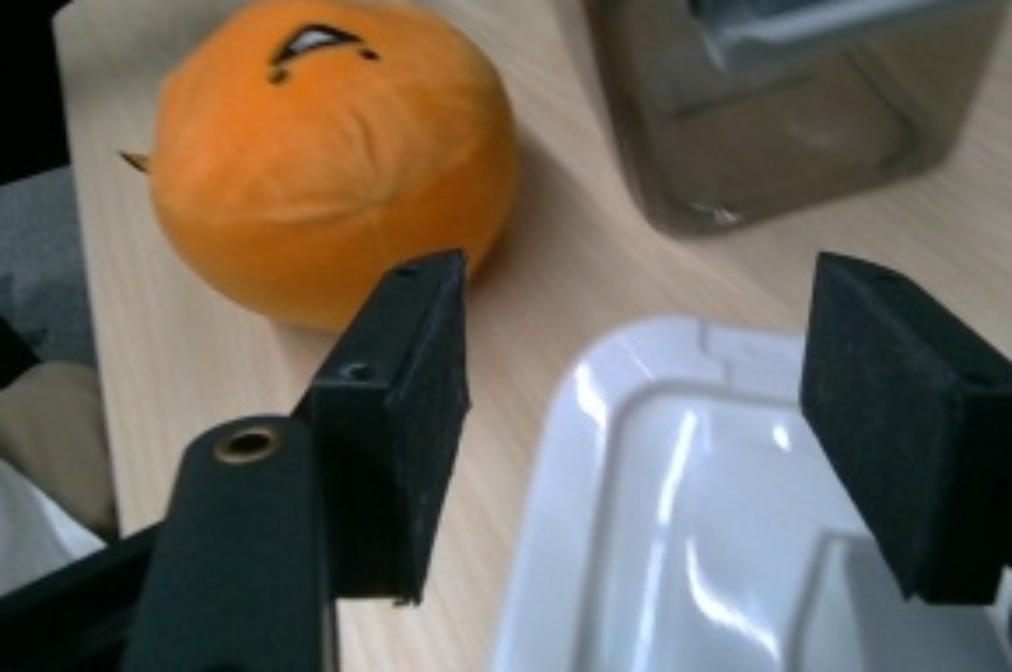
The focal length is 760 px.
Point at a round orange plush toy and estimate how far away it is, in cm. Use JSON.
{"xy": [334, 169], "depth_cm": 21.2}
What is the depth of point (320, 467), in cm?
6.6
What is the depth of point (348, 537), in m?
0.074
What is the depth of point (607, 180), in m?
0.317
